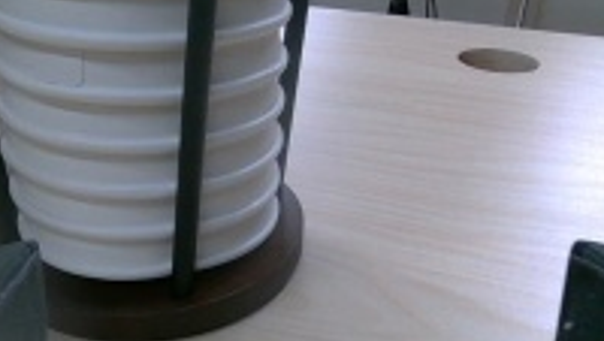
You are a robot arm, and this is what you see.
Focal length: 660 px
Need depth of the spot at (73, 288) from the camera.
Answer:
I'd say 8 in.
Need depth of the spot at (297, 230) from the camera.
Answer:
I'd say 9 in.
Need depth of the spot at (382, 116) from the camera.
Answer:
I'd say 14 in.
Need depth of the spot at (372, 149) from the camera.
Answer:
I'd say 12 in.
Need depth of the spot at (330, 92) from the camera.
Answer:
I'd say 15 in.
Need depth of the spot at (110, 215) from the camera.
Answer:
I'd say 7 in.
